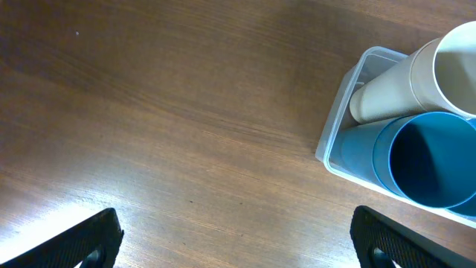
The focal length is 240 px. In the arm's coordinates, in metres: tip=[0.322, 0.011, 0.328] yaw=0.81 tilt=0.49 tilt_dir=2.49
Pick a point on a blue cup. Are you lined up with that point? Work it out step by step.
Blue cup: at (410, 152)
Going straight down, the gripper lands at: (248, 159)
Gap right in the image ≈ 0.213 m
Gap up in the image ≈ 0.020 m
Image right, in the arm's axes = (cos(yaw), sin(yaw)) = (cos(0.81), sin(0.81)) = (0.689, 0.724)
Image up, in the arm's axes = (-sin(yaw), cos(yaw)) = (-0.724, 0.689)
Move = gap right * image right + gap up * image up = 0.213 * (0.689, 0.724) + 0.020 * (-0.724, 0.689) = (0.132, 0.168) m
Target = tip + move = (0.322, 0.011) + (0.132, 0.168) = (0.454, 0.179) m
Distance to move = sqrt(0.132^2 + 0.168^2) = 0.214 m
Lined up (within 0.02 m)? 0.214 >= 0.02, so no
